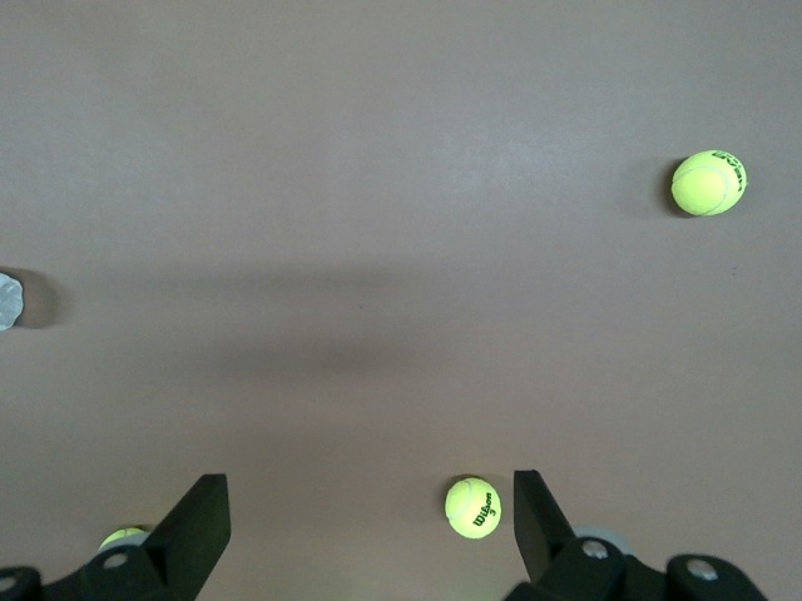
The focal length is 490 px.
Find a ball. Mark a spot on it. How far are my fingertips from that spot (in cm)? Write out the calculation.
Where the fingertips would meet: at (371, 478), depth ~ 16.4 cm
Ball: at (708, 184), depth ~ 48.1 cm
Ahead = object depth - fingertip depth = 48.1 - 16.4 = 31.7 cm
Right of the fingertips ~ 31.6 cm
Down from the fingertips ~ -17.8 cm
Distance = sqrt(ahead**2 + right**2 + down**2) = sqrt(31.7**2 + 31.6**2 + (-17.8)**2) = 48.2 cm
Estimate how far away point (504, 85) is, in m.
0.524
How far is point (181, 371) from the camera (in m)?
0.613
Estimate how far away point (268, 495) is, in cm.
64.2
